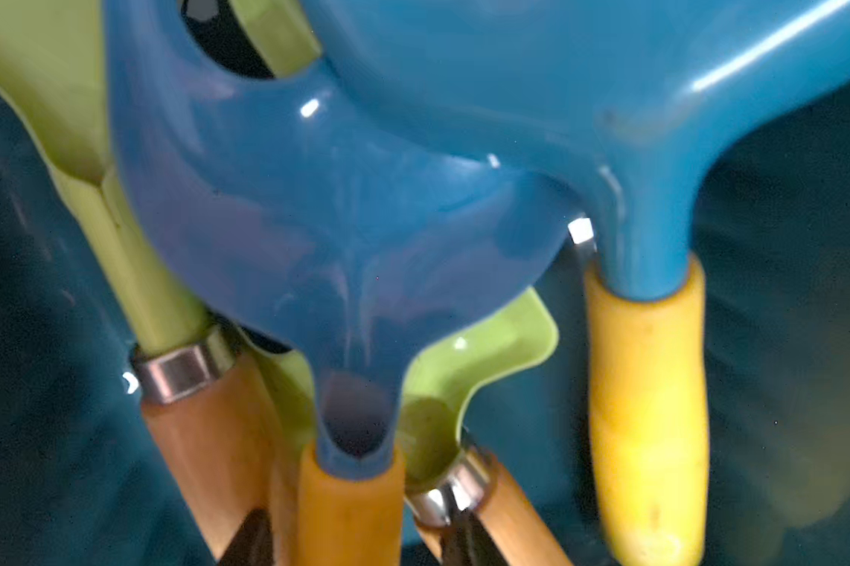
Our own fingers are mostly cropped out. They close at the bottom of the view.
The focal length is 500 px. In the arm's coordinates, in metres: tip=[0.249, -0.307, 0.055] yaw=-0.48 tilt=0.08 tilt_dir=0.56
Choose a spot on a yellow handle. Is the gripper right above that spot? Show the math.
Yellow handle: at (645, 338)
Where the gripper would land: (356, 541)
Offset right in the image ≈ 0.047 m
Offset up in the image ≈ 0.041 m
Image right, in the arm's axes = (cos(yaw), sin(yaw)) = (cos(-0.48), sin(-0.48)) = (0.887, -0.462)
Image up, in the arm's axes = (-sin(yaw), cos(yaw)) = (0.462, 0.887)
Move = offset right · image right + offset up · image up = 0.047 · (0.887, -0.462) + 0.041 · (0.462, 0.887) = (0.061, 0.015) m
New position = tip + move = (0.249, -0.307) + (0.061, 0.015) = (0.310, -0.292) m
Length of the move = √(0.061² + 0.015²) = 0.063 m
Lined up (within 0.02 m)? 0.063 ≥ 0.02, so no
